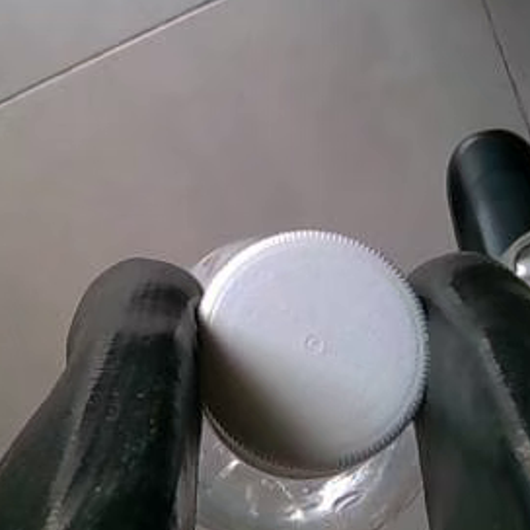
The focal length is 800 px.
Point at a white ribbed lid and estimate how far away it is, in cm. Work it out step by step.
Location: (310, 322)
Endpoints: (312, 232), (312, 474)
Size in the image = 474 - 232 = 242 px
Physical size ≈ 2.7 cm
Distance = focal length * physical size / size in the image = 800 * 2.7 / 242 = 8.9 cm
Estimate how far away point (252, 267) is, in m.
0.089
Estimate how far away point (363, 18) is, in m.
0.591
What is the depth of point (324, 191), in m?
0.624
